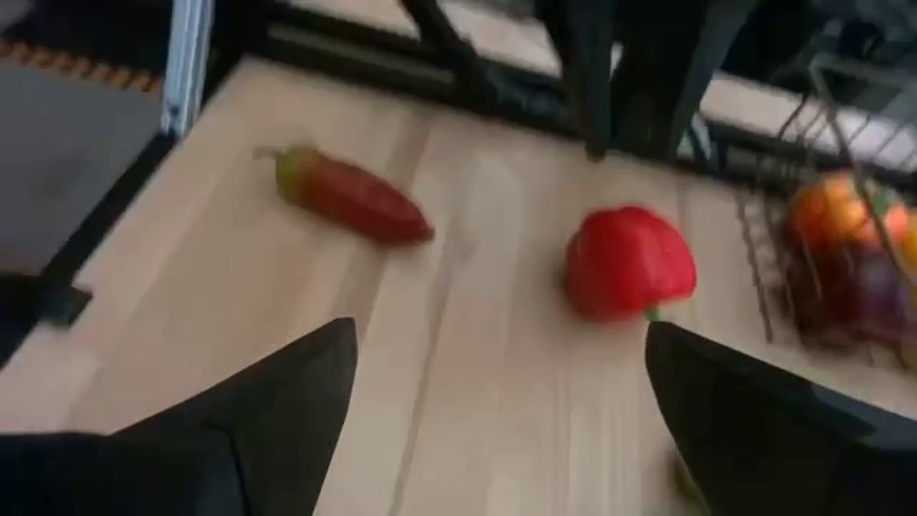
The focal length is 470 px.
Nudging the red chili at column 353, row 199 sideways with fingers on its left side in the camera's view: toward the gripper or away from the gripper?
toward the gripper
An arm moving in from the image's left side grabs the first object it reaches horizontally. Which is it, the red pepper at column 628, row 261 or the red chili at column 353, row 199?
the red chili
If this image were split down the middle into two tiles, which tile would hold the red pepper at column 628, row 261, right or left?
right
